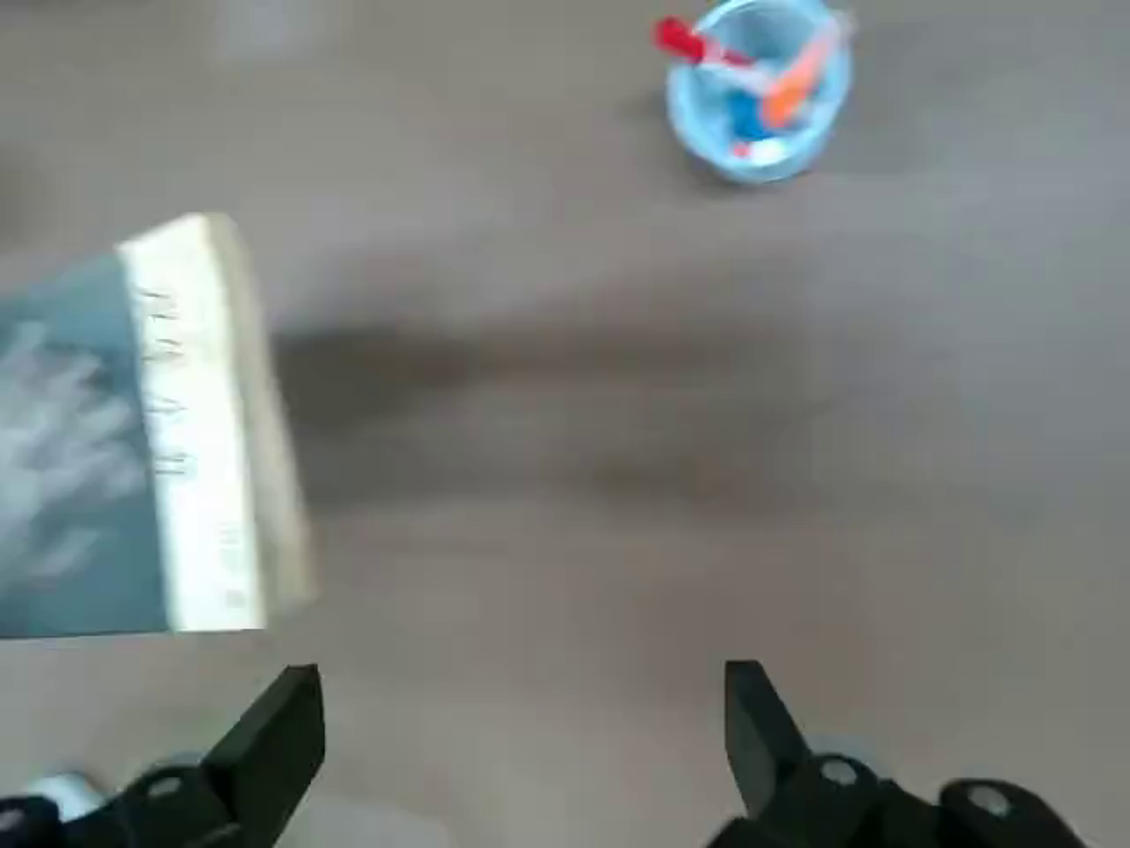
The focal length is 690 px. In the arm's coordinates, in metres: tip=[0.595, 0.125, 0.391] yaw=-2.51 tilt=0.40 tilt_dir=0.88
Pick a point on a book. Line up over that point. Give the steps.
Book: pixel (154, 516)
Going straight down, the gripper lands at: (755, 397)
Gap right in the picture ≈ -0.219 m
Gap up in the picture ≈ -0.016 m
Picture right, in the arm's axes = (cos(yaw), sin(yaw)) = (cos(-2.51), sin(-2.51)) = (-0.807, -0.590)
Picture up, in the arm's axes = (-sin(yaw), cos(yaw)) = (0.590, -0.807)
Move = gap right × picture right + gap up × picture up = -0.219 × (-0.807, -0.590) + (-0.016) × (0.590, -0.807) = (0.167, 0.142) m
New position = tip + move = (0.595, 0.125) + (0.167, 0.142) = (0.762, 0.267) m
Distance to move = √(0.167² + 0.142²) = 0.219 m
Already lined up (within 0.02 m)? 0.219 ≥ 0.02, so no
